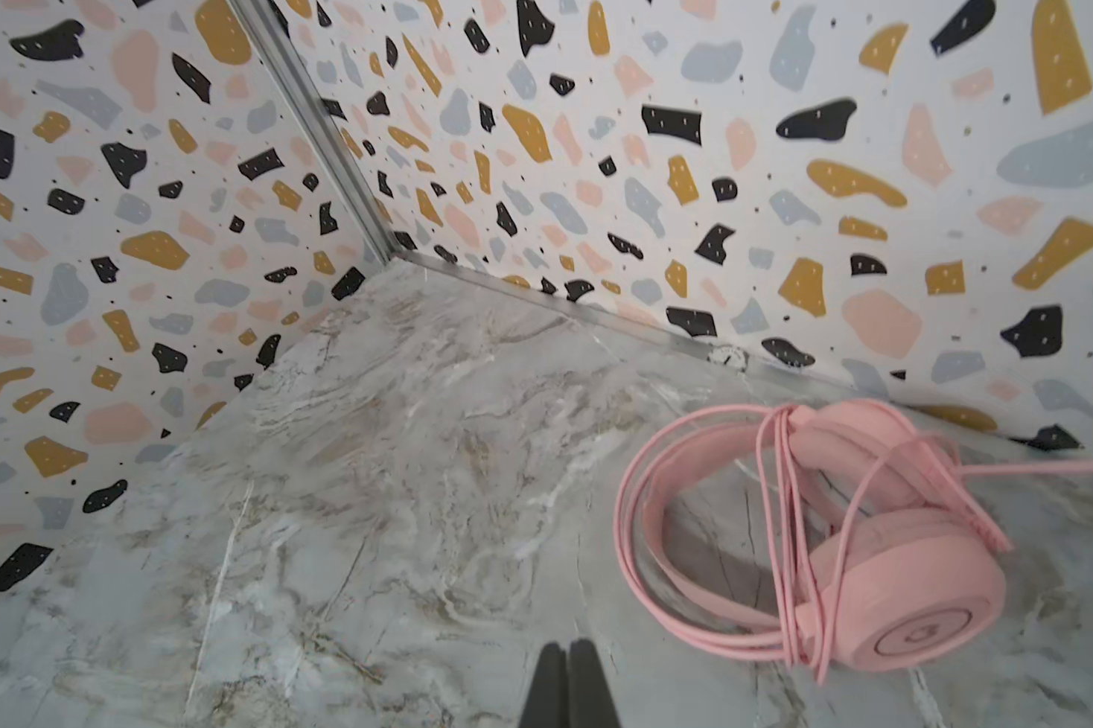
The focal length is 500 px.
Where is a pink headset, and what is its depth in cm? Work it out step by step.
Location: (894, 593)
Edges: (892, 668), (929, 431)
Apparent size = sqrt((929 - 892)**2 + (668 - 431)**2) = 240 px
Real size ~ 12.8 cm
Distance = focal length * real size / apparent size = 500 * 12.8 / 240 = 26.7 cm
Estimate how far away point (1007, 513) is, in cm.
34.5
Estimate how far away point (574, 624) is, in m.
0.368
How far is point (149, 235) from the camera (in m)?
0.597
